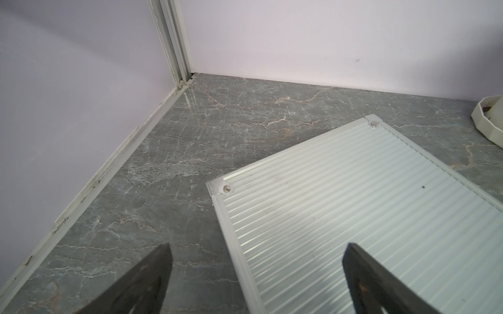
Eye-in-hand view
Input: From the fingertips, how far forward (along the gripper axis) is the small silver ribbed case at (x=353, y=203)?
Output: Around 46 millimeters
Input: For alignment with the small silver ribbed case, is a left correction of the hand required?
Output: No
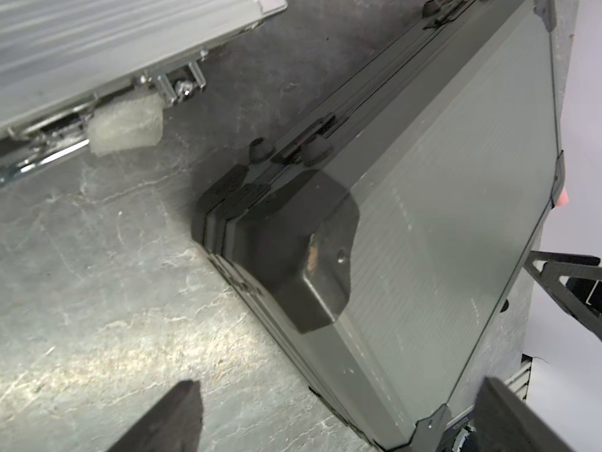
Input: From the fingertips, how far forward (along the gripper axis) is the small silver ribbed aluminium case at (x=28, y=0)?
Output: Around 56 millimeters
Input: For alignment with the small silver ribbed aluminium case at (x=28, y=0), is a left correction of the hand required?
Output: Yes
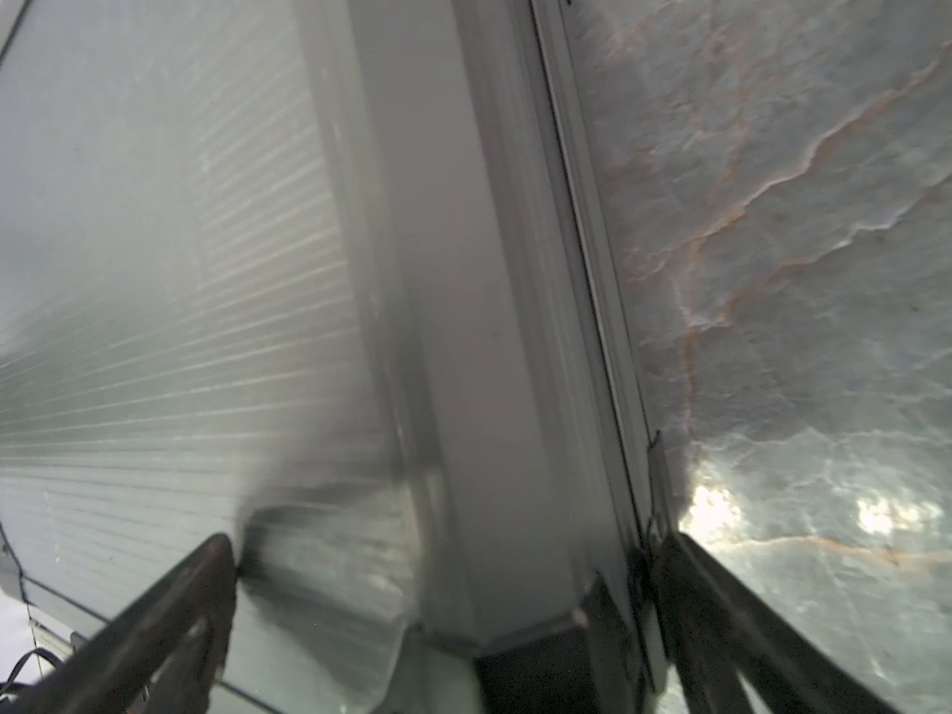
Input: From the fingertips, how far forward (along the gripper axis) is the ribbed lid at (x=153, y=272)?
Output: Around 34 millimeters
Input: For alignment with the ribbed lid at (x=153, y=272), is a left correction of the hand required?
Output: Yes
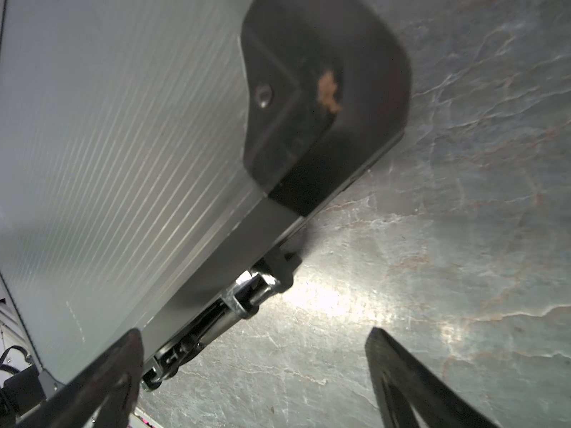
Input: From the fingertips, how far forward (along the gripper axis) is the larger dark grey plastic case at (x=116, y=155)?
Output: Around 43 millimeters
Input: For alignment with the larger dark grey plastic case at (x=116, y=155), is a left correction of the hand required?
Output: Yes
